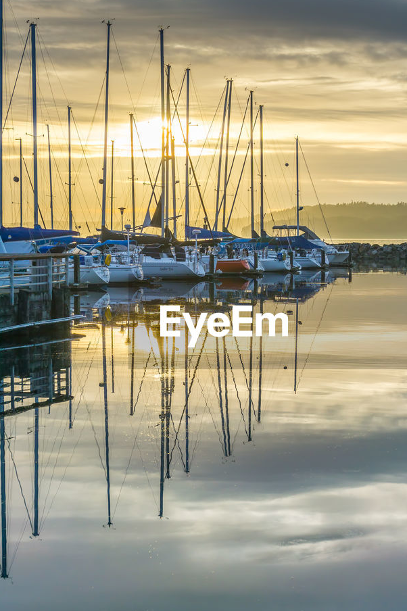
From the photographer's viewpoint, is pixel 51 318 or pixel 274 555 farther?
pixel 51 318

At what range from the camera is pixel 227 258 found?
67.2 meters

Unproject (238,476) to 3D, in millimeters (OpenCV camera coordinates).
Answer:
(407, 1965, 10715)

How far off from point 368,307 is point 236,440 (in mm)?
26396

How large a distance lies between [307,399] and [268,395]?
76cm

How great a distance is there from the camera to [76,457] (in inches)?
458

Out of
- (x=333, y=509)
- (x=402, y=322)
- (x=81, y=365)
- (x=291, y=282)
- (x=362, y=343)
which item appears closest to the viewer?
(x=333, y=509)

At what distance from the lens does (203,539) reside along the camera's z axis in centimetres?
840

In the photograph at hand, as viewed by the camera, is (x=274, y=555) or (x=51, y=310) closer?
(x=274, y=555)

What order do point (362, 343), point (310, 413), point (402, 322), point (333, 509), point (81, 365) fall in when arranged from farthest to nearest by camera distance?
point (402, 322) > point (362, 343) > point (81, 365) > point (310, 413) > point (333, 509)

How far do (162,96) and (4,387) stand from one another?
4406 cm

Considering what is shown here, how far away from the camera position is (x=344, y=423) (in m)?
13.8

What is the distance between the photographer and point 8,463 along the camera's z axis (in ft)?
36.7

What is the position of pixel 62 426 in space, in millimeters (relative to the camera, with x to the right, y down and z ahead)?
(-2028, 1737, 13490)

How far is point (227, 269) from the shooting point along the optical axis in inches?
2580

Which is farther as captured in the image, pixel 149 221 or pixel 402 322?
pixel 149 221

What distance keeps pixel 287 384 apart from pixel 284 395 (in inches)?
43.6

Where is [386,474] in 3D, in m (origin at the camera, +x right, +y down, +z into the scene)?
(2.12, 1.96, 10.80)

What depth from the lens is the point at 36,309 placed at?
2686cm

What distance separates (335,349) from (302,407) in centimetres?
833

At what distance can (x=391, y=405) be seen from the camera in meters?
15.4

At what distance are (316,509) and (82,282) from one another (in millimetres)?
40674

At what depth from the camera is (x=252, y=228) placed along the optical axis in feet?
260
